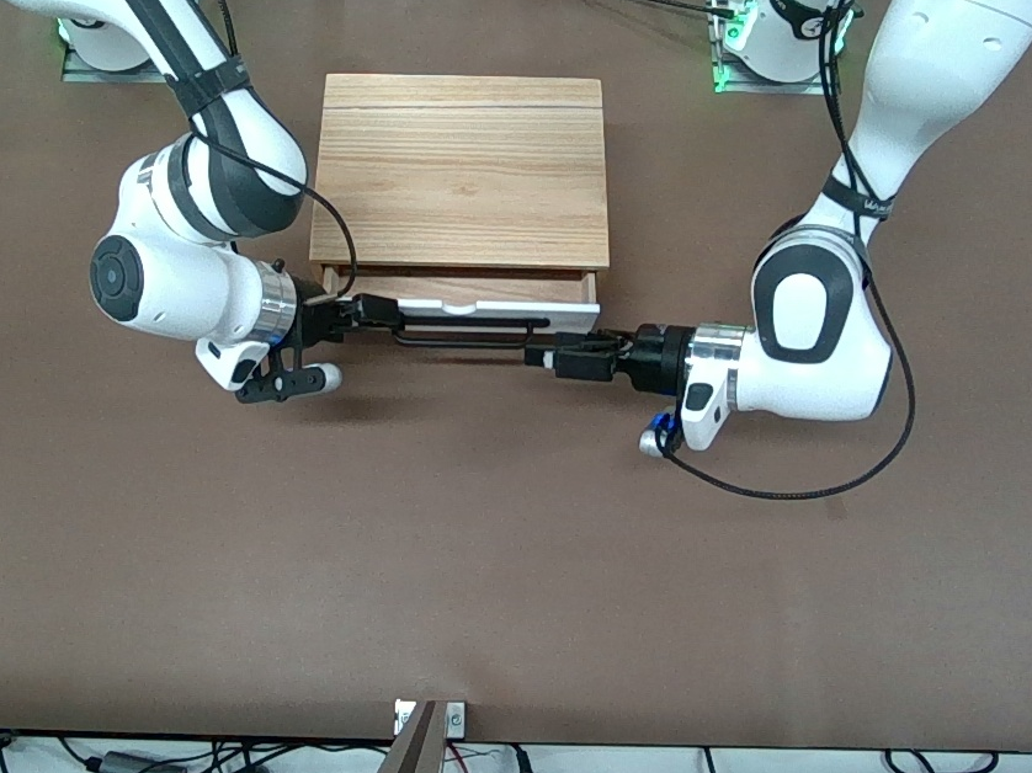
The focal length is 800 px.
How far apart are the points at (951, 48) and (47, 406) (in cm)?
108.8
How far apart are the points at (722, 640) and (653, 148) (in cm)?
70.8
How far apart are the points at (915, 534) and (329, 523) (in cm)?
75.7
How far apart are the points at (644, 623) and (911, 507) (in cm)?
38.7
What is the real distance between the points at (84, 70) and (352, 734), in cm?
106.3
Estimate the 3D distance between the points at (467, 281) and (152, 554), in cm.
53.3
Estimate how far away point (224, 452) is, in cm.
107.4
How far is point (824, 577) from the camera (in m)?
1.018
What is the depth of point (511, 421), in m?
1.085
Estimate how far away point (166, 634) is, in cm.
99.7
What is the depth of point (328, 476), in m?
1.062
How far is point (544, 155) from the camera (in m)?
0.971
